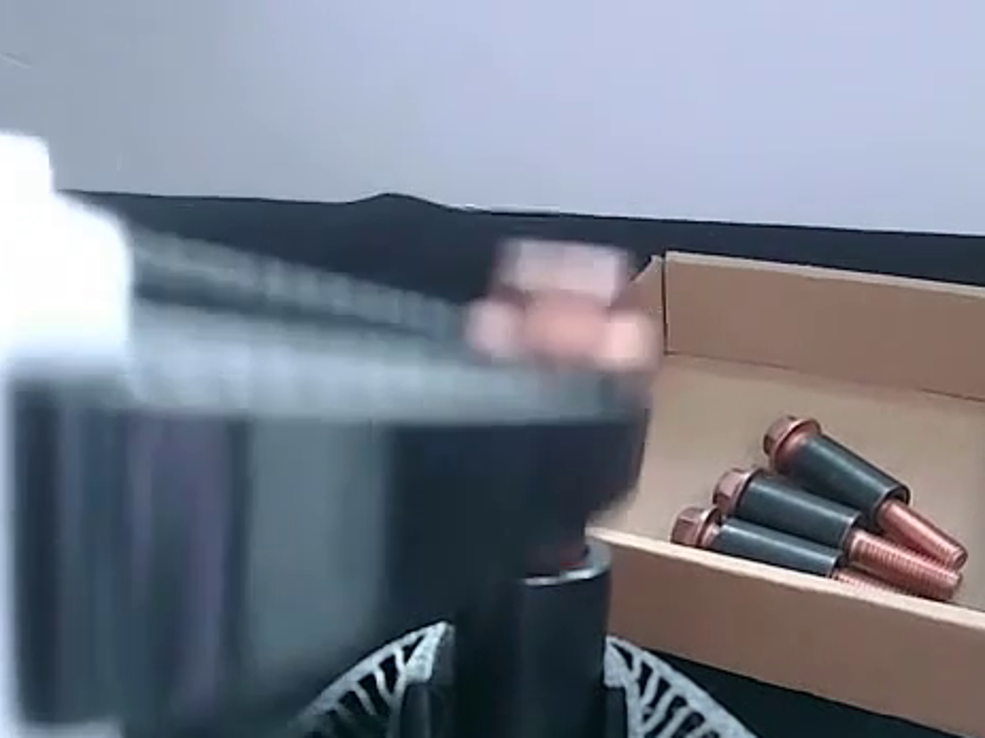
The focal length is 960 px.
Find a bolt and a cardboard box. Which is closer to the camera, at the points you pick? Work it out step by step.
Bolt: at (760, 498), depth: about 30.4 cm
Cardboard box: at (964, 388), depth: about 35.6 cm
Depths: 30.4 < 35.6
Answer: bolt
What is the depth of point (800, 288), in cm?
36.2
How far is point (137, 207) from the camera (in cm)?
62.8
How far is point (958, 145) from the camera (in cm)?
44.9
